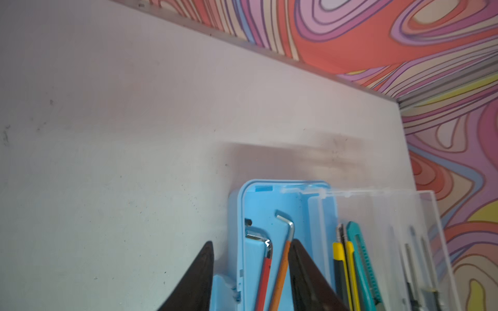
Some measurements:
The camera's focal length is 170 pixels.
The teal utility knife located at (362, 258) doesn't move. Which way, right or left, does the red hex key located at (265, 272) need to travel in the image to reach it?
Right.
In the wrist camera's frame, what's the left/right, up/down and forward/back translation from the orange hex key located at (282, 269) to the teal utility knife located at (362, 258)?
10.8 centimeters to the right / 3.4 centimeters up / 3.1 centimeters back.
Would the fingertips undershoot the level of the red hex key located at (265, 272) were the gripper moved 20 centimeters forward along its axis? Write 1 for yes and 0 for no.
0
